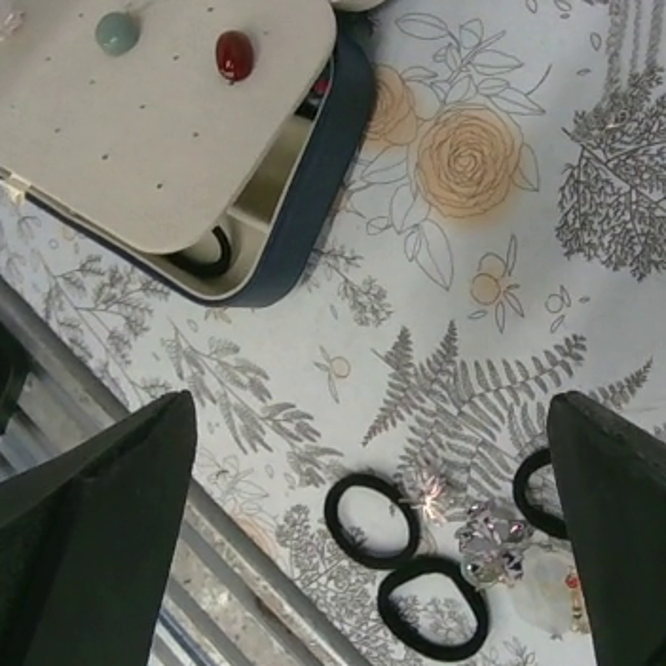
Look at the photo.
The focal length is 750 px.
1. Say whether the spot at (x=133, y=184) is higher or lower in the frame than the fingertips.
In the frame, the spot at (x=133, y=184) appears higher than the fingertips.
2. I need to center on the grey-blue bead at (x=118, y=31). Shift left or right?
I'd say left.
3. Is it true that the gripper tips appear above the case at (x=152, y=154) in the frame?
No.
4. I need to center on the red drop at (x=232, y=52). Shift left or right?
I'd say left.
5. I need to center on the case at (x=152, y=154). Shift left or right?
I'd say left.
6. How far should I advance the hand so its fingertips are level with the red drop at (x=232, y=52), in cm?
Roughly 13.2 cm.
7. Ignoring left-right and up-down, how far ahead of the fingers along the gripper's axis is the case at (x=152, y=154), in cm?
11.1 cm.
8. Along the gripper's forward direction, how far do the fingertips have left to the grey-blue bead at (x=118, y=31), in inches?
6.0 in more.
